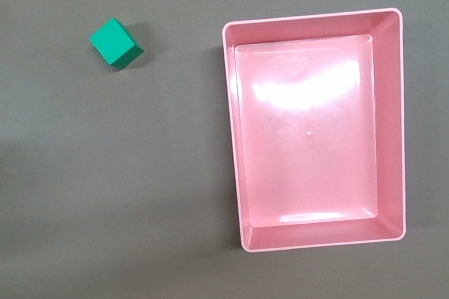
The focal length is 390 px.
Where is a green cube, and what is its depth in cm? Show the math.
Pixel: (113, 40)
Endpoints: (102, 56), (129, 33)
Size in pixels = √((129 − 102)² + (56 − 33)²) = 35 px
Physical size ≈ 5.3 cm
Depth = focal length × physical size / size in pixels = 390 × 5.3 / 35 = 59.1 cm
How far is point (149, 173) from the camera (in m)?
0.649
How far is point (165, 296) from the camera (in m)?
0.692
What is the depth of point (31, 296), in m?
0.693
